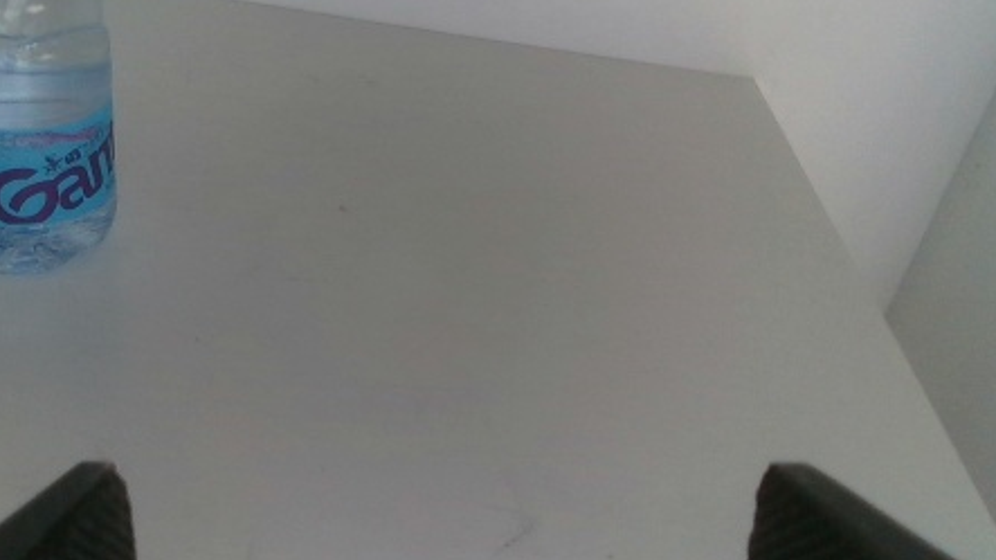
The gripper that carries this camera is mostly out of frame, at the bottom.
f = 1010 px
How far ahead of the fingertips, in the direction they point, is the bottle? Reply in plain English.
Looks like 22.0 centimeters.
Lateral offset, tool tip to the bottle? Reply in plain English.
Maybe 12.7 centimeters to the left.
